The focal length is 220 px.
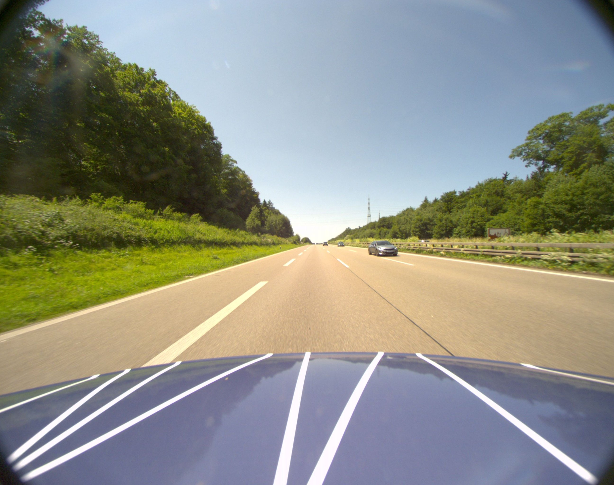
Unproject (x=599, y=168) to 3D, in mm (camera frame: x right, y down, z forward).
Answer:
(46939, -12230, 34785)

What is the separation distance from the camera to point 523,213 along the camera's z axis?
4556 centimetres

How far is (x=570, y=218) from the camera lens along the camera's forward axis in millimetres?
34269

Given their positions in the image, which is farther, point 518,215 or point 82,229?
point 518,215

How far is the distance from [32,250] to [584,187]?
60.8 metres

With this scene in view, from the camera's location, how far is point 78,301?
6.48 metres

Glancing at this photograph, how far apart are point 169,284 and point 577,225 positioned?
55.2 meters

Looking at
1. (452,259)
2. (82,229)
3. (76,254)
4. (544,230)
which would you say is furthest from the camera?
(544,230)

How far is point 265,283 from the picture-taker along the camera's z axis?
29.1 ft

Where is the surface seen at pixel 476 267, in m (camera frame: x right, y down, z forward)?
(8.93, 1.22, 11.47)

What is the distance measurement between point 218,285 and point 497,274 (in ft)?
38.7

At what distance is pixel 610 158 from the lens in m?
33.8

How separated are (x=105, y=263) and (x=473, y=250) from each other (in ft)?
70.1

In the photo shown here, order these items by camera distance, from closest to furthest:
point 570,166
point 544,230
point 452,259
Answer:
point 452,259
point 544,230
point 570,166

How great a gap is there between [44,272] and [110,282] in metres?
1.96

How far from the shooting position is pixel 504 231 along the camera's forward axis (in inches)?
1496

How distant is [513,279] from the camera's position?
823 cm

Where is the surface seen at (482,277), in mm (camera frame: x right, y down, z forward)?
(7049, 1336, 8722)

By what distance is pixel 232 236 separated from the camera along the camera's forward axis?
100 feet

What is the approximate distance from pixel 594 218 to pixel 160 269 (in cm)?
5644

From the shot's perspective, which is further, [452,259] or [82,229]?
[452,259]

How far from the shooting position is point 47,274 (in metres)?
8.20

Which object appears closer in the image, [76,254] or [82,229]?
[76,254]
